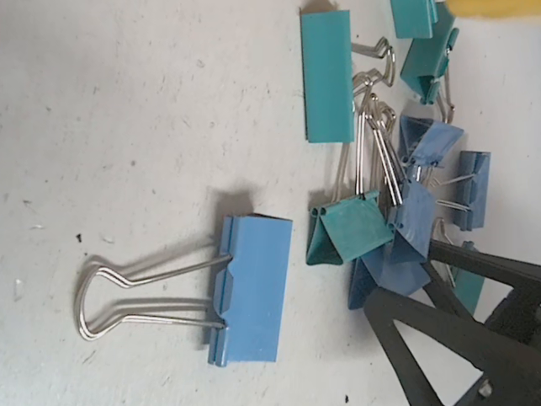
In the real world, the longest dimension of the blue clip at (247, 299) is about 5 centimetres.
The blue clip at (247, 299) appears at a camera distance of 21 centimetres.
